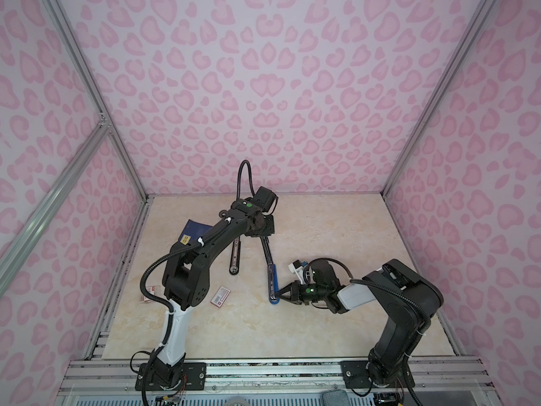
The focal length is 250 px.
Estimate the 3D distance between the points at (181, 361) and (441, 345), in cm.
80.4
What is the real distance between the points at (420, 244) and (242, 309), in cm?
77.5
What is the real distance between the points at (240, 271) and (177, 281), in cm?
43.9
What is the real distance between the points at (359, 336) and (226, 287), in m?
0.476
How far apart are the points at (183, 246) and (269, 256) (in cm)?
45.8
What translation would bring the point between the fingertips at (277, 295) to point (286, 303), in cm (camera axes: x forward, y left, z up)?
-1.4, -3.1, -2.6
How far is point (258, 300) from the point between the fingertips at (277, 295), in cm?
7.1
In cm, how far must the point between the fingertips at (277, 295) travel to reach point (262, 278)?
8.9
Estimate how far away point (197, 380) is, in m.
0.735
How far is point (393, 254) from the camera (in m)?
1.025
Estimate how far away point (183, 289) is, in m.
0.543
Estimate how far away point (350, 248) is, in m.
1.039
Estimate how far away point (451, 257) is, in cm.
88.8
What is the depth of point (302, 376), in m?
0.762
